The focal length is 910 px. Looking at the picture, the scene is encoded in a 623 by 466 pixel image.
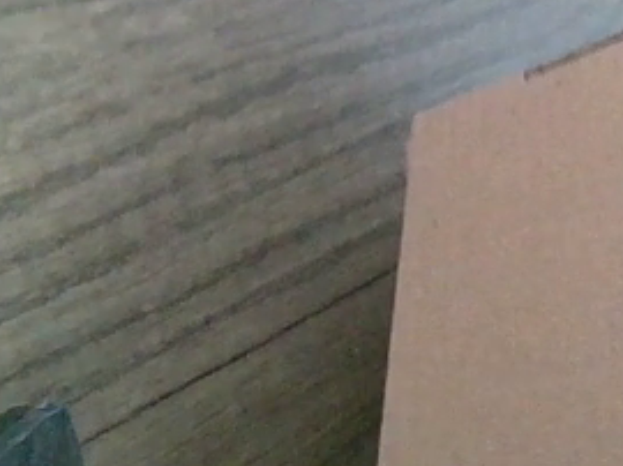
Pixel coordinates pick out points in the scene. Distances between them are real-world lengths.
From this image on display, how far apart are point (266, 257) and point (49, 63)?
0.070 metres

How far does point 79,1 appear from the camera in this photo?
0.643 feet

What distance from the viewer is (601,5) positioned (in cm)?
31.2

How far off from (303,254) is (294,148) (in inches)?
1.08

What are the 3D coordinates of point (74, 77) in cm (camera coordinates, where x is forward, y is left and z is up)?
(19.7, 4.9, 3.3)

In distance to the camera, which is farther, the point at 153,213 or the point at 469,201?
the point at 153,213

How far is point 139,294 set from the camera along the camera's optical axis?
0.692 ft

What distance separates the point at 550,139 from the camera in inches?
7.15

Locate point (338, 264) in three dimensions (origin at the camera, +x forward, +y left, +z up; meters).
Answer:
(0.245, -0.008, -0.008)

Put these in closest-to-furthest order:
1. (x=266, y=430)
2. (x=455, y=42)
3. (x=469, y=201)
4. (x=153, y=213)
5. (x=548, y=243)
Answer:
(x=548, y=243) < (x=469, y=201) < (x=153, y=213) < (x=266, y=430) < (x=455, y=42)

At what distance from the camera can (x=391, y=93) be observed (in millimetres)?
253

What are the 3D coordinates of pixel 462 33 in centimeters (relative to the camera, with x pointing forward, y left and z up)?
(26.8, -4.6, 6.1)

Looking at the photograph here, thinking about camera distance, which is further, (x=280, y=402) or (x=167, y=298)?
(x=280, y=402)

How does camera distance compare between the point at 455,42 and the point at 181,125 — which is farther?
the point at 455,42

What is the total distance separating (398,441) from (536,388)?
27 mm

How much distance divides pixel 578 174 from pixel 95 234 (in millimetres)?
103

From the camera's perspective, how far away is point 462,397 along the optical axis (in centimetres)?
15.6

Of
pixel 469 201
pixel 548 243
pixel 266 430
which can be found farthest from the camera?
pixel 266 430

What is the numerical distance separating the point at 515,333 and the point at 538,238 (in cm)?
2.0

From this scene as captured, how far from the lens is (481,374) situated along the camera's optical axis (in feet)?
0.513

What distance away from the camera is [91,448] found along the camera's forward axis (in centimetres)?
20.7

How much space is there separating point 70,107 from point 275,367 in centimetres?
8.3

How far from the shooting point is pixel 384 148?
252 millimetres
